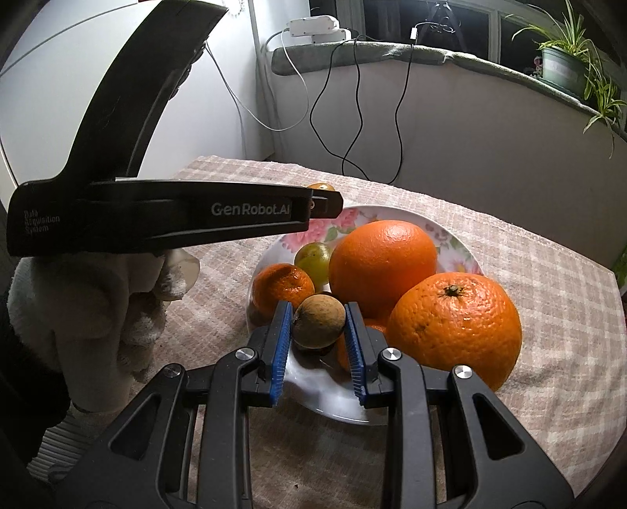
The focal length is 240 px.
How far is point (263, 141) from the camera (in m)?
0.64
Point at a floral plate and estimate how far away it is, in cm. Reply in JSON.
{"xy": [392, 213], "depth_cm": 21.0}
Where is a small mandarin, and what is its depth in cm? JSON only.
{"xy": [282, 284], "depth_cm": 14.1}
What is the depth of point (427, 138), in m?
0.46
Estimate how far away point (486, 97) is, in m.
0.32
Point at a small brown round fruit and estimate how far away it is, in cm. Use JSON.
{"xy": [319, 321], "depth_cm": 10.4}
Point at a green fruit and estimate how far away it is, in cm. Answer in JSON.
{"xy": [314, 262], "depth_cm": 17.2}
